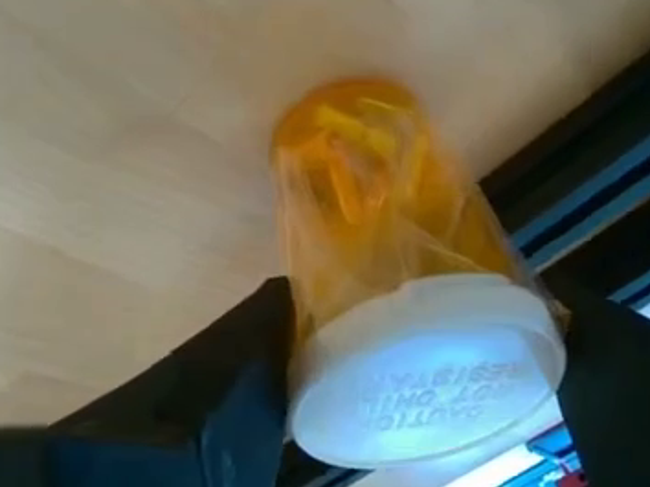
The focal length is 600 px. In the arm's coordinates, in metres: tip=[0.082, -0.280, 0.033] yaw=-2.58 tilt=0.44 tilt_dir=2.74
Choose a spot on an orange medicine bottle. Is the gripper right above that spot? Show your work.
Orange medicine bottle: at (368, 182)
Spot straight below the gripper: (414, 315)
Gap right in the image: about -0.005 m
Gap up in the image: about 0.021 m
Image right, in the arm's axes = (cos(yaw), sin(yaw)) = (cos(-2.58), sin(-2.58)) = (-0.846, -0.533)
Image up, in the arm's axes = (-sin(yaw), cos(yaw)) = (0.533, -0.846)
Move = gap right * image right + gap up * image up = -0.005 * (-0.846, -0.533) + 0.021 * (0.533, -0.846) = (0.015, -0.015) m
Goal = tip + move = (0.082, -0.280) + (0.015, -0.015) = (0.097, -0.295) m
Distance to move = sqrt(0.015^2 + (-0.015)^2) = 0.021 m
Lined up (within 0.02 m)? 0.021 >= 0.02, so no
